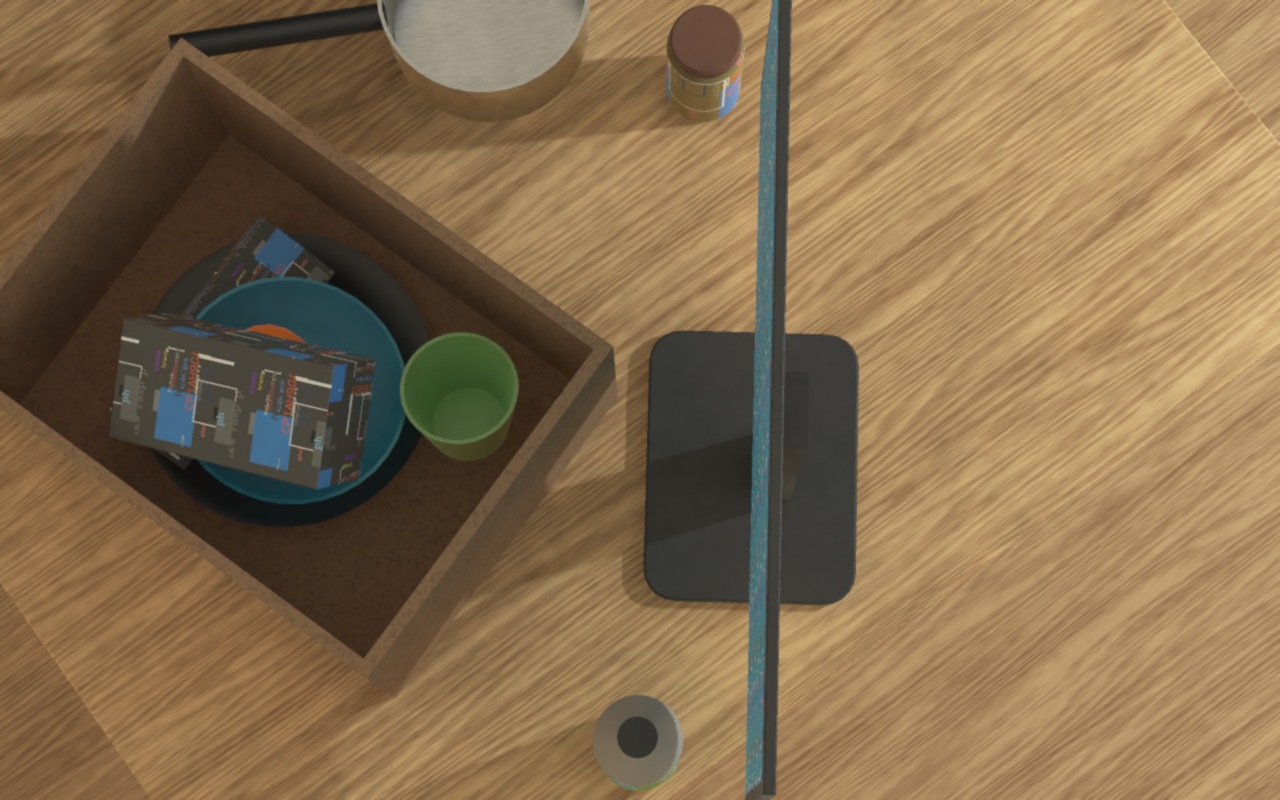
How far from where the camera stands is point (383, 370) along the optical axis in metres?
2.097

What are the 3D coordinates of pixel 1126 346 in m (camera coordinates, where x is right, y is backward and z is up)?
(0.396, -2.191, 0.044)

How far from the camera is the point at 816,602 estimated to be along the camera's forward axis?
214.7 centimetres

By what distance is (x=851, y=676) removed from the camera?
282.7cm

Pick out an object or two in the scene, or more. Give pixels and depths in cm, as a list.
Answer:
- cup (461, 394): 213.9 cm
- monitor (720, 448): 216.9 cm

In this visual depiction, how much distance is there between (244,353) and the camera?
1.933 m

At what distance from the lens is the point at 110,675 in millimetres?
2150

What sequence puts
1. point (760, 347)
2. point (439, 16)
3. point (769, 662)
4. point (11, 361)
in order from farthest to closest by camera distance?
point (439, 16) > point (11, 361) > point (760, 347) > point (769, 662)

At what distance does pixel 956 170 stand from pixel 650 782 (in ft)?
1.886

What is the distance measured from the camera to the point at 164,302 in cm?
218.2

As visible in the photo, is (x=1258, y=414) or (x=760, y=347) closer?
(x=760, y=347)

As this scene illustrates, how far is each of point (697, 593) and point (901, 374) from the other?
24.5 cm

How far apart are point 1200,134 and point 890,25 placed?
0.889 ft

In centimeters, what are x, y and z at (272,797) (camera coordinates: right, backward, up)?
(-29.1, -213.3, -31.5)

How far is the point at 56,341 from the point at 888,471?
679 mm

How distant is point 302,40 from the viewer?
84.18 inches

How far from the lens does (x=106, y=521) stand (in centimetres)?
217.1

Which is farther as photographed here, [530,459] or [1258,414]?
[1258,414]
